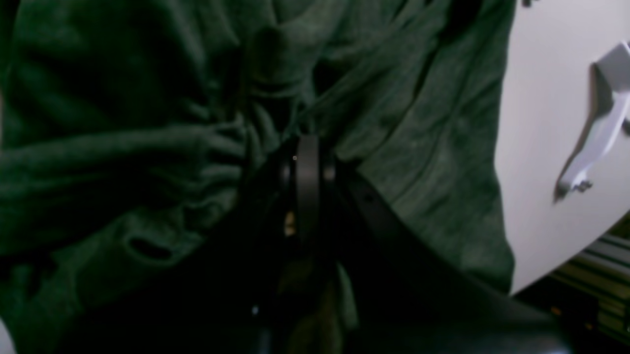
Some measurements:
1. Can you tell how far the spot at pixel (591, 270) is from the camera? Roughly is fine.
Approximately 318 millimeters.
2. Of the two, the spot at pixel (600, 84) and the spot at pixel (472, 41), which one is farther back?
The spot at pixel (600, 84) sits farther back.
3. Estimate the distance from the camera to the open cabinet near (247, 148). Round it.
I don't see any open cabinet in this image.
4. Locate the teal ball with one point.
I can't find the teal ball in this picture.
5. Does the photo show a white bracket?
Yes
